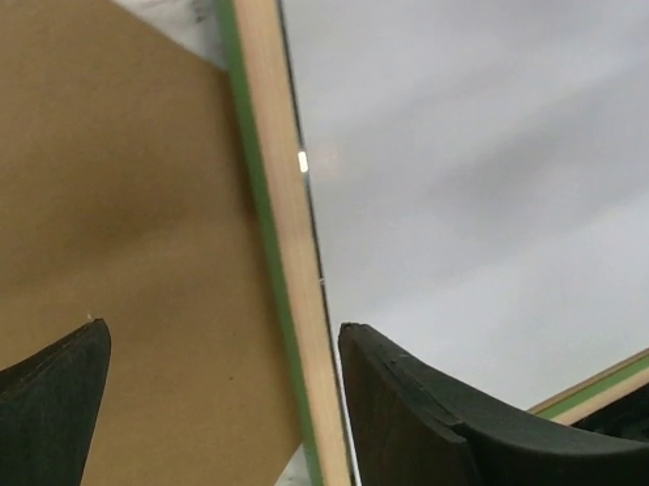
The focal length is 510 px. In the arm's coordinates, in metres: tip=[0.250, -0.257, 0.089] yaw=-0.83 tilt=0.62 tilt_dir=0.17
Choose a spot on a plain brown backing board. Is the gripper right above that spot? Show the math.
Plain brown backing board: at (39, 171)
Spot straight below the gripper: (170, 257)
Error right in the picture ≈ -0.046 m
Error up in the picture ≈ 0.039 m
Picture right, in the arm's axes = (cos(yaw), sin(yaw)) = (cos(-0.83), sin(-0.83)) = (0.675, -0.738)
Picture up, in the arm's axes = (-sin(yaw), cos(yaw)) = (0.738, 0.675)
Move = error right × picture right + error up × picture up = -0.046 × (0.675, -0.738) + 0.039 × (0.738, 0.675) = (-0.002, 0.060) m
Goal = tip + move = (0.250, -0.257) + (-0.002, 0.060) = (0.248, -0.197) m
Length of the move = √((-0.002)² + 0.060²) = 0.060 m
Lined up (within 0.02 m)? 0.060 ≥ 0.02, so no
